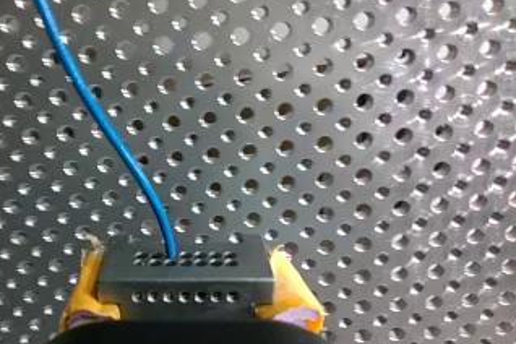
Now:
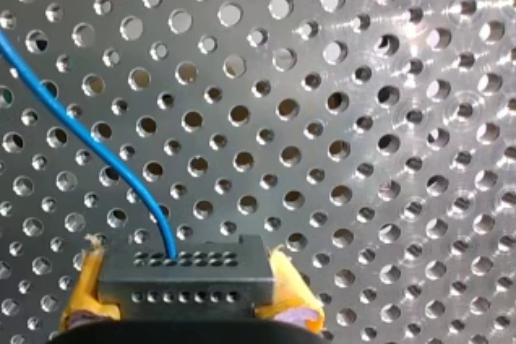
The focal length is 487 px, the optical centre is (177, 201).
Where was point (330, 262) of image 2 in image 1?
[352, 230]
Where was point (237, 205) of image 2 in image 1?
[278, 182]
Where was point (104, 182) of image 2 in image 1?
[171, 162]
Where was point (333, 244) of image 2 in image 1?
[355, 215]
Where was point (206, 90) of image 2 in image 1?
[258, 89]
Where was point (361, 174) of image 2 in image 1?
[380, 159]
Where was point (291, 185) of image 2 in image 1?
[323, 167]
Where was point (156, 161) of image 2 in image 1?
[214, 146]
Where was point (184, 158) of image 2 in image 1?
[237, 143]
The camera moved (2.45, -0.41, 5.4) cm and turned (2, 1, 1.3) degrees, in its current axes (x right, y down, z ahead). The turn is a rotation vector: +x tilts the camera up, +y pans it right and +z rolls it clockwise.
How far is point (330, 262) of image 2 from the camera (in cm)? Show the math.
Match in image 1: (352, 230)
Lens distortion: small
Corrected for the turn = (352, 230) rotated by (-2, -1, -1.3) degrees = (344, 243)
Shift in y = 243 - 262 = -19 px
Pixels from centre = 243 - 201 = 42 px
Depth = (focal length * move down - pixels from centre * move ahead) / shift = (487 * (-0.41) - 42 * 5.4) / (-19) = (-199.67 - 226.8) / (-19) = -426.47 / (-19) = 22.4 cm
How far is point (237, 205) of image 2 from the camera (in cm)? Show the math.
Match in image 1: (278, 182)
Lens distortion: small
Corrected for the turn = (278, 182) rotated by (-2, -1, -1.3) degrees = (269, 197)
Shift in x = 269 - 237 = 32 px
Pixels from centre = 269 - 177 = 92 px
Depth = (focal length * move right - pixels from centre * move ahead) / shift = (487 * 2.45 - 92 * 5.4) / 32 = (1193.15 - 496.8) / 32 = 696.35 / 32 = 21.8 cm
